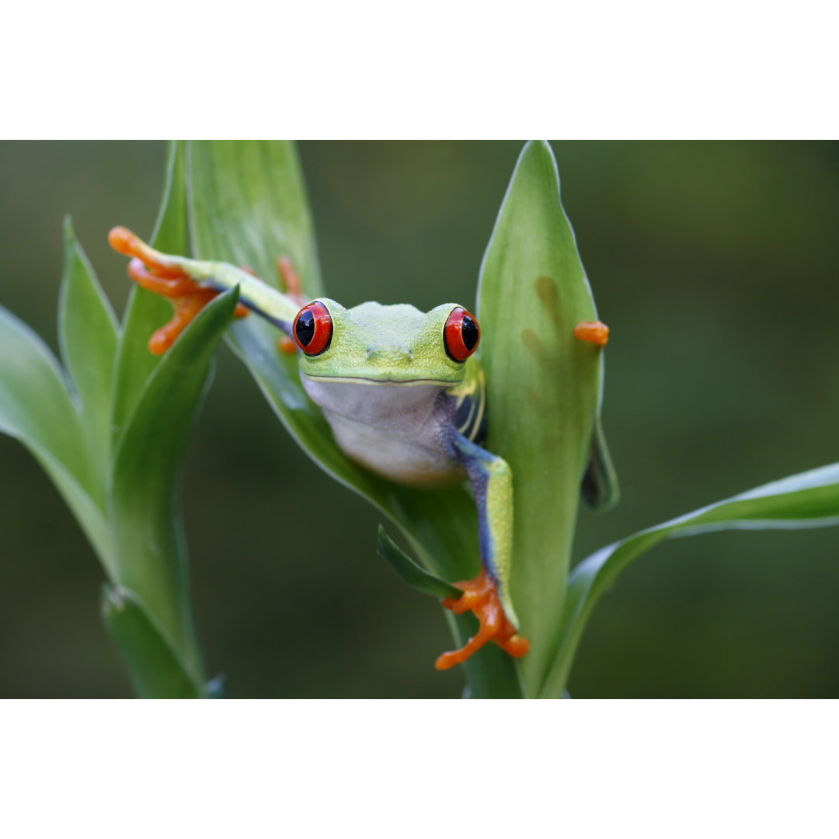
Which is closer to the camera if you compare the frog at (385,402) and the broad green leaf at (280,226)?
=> frog
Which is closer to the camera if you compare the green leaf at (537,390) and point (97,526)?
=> green leaf at (537,390)
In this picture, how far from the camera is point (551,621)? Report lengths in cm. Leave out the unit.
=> 12.0
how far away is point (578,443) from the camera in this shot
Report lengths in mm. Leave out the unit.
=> 116
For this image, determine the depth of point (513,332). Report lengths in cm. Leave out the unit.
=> 11.3
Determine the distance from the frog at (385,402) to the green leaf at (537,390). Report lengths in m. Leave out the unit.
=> 0.015
